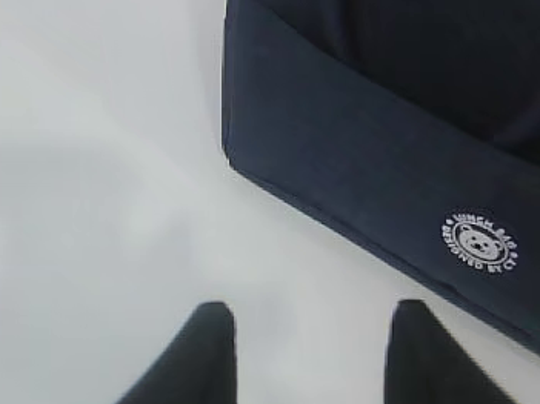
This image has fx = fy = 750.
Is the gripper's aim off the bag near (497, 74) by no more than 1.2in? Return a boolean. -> False
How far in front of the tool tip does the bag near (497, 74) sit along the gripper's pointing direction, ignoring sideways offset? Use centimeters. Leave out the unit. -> 7
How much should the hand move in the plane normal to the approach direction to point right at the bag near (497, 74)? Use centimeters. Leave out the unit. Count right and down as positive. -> 4, -3
